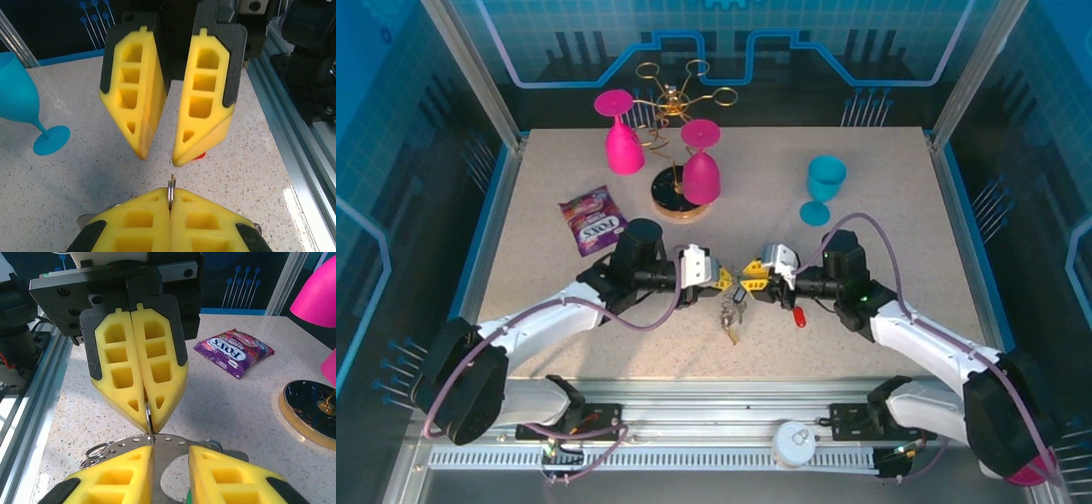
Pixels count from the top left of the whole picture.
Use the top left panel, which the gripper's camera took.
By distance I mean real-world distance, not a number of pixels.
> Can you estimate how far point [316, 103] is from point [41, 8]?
748 mm
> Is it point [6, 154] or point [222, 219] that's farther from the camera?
Point [6, 154]
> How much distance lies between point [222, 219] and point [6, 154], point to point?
480 mm
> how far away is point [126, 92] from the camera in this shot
105 mm
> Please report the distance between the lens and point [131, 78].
109 mm
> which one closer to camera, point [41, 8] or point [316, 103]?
Point [316, 103]
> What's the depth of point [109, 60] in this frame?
106 mm
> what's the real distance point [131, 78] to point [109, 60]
15 mm
